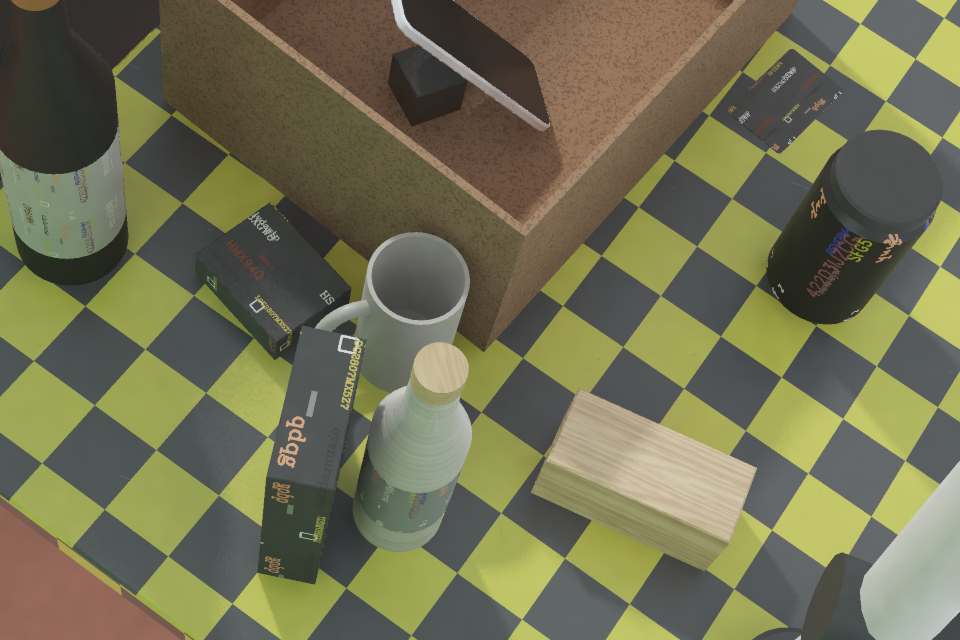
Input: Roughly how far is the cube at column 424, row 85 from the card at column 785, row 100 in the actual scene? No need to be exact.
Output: About 292 millimeters.
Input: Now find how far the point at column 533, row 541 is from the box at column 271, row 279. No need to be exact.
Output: I get 250 millimeters.
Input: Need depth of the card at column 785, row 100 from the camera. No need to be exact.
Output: It's roughly 1299 millimeters from the lens.
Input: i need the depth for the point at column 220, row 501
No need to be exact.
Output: 1095 millimeters from the camera.
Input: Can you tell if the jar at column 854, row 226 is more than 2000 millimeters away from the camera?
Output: No
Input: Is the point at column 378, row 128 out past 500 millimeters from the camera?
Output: Yes
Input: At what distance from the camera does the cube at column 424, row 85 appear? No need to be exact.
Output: Estimated at 1206 millimeters.
